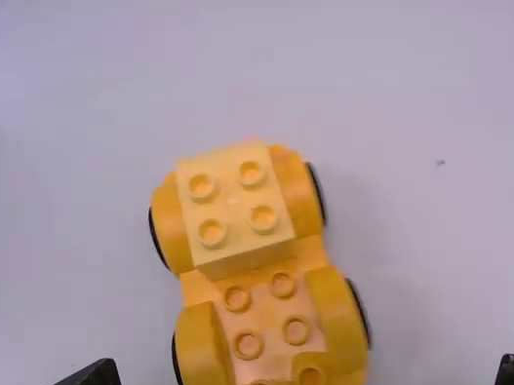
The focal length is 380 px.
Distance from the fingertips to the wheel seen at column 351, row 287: 0.04 m.
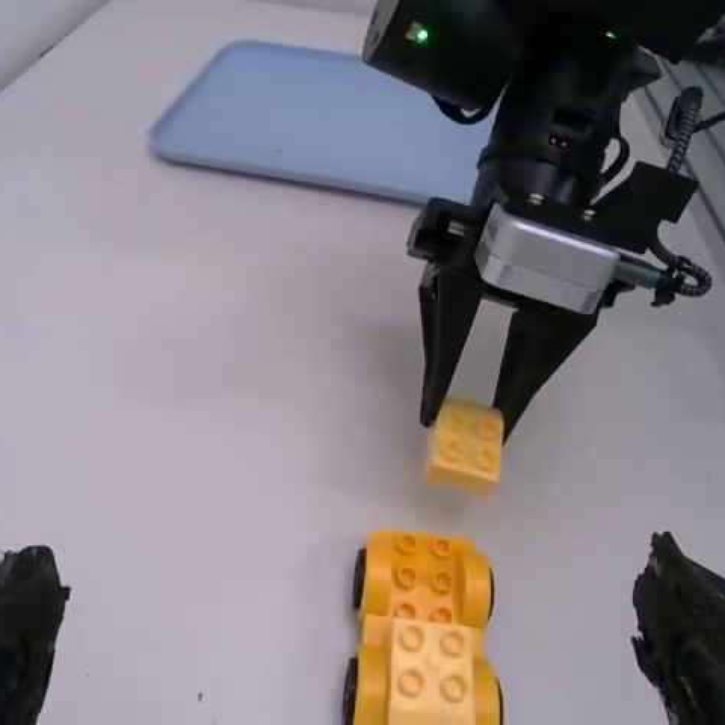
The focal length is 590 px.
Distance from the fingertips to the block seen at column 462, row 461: 0.18 m.
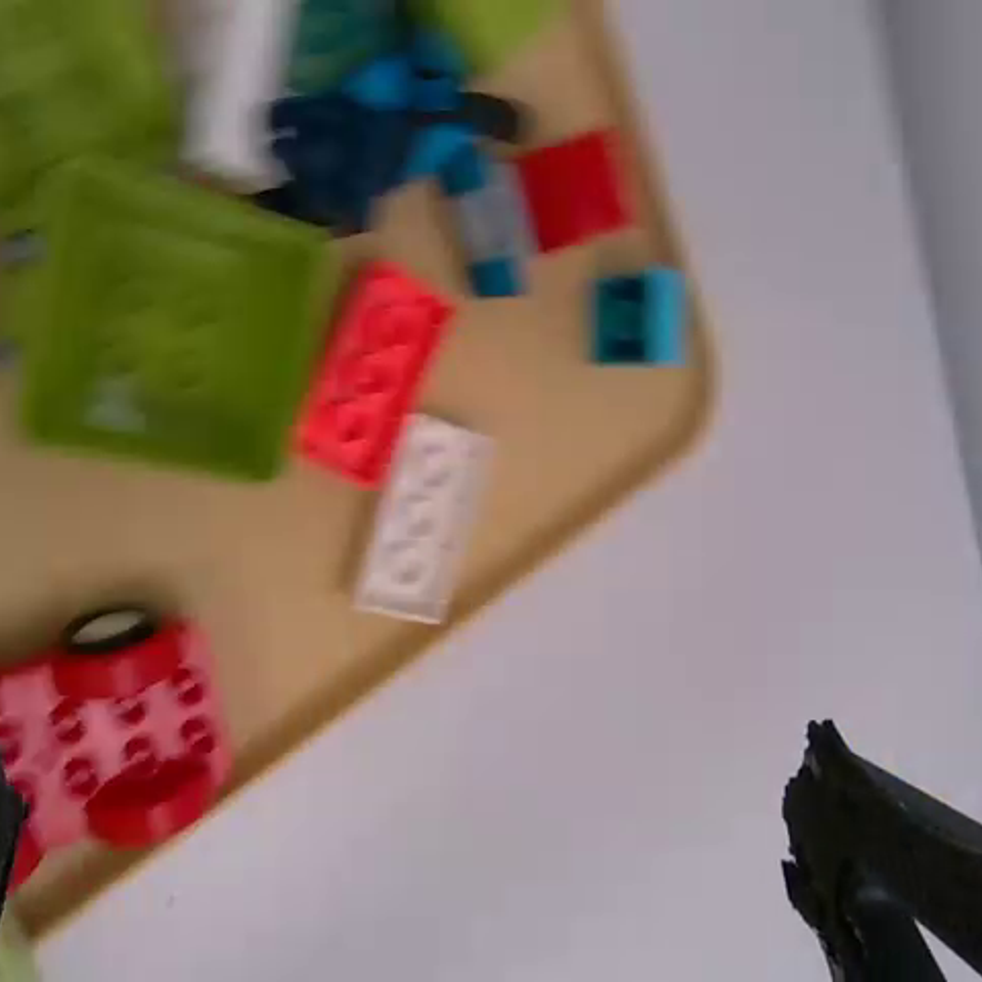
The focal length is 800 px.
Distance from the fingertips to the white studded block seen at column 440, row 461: 0.18 m.
